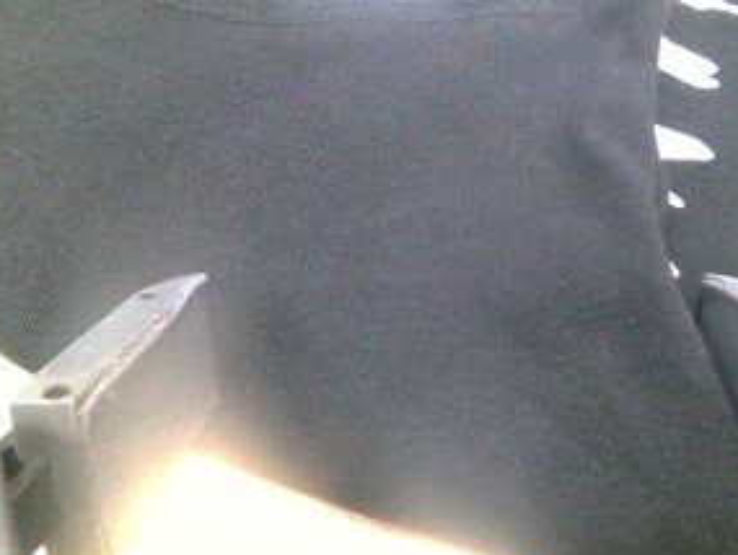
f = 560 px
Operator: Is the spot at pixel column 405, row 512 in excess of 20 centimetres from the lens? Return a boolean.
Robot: false
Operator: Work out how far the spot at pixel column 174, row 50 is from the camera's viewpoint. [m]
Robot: 0.13 metres, roughly.
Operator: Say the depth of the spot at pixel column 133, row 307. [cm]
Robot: Estimated at 8 centimetres.
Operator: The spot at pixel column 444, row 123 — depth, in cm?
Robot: That's 11 centimetres.
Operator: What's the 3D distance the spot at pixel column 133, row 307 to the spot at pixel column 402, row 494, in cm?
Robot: About 5 centimetres, straight-line.
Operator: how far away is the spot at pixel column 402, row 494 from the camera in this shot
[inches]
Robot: Estimated at 3 inches.
